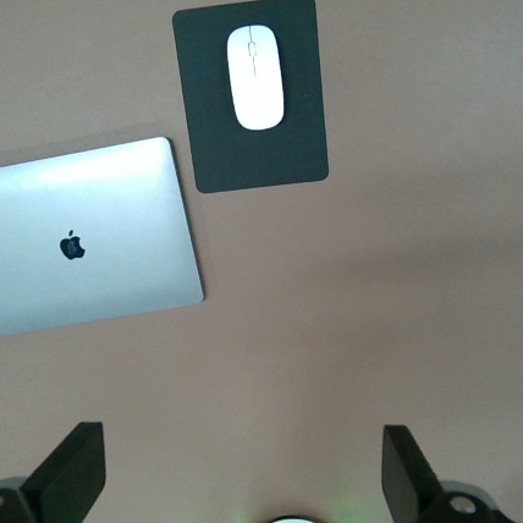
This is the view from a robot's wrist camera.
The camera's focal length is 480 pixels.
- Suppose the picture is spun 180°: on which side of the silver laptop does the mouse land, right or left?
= left
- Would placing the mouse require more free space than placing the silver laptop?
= no
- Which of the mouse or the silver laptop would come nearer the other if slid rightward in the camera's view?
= the silver laptop
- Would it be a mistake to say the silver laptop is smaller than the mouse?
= yes
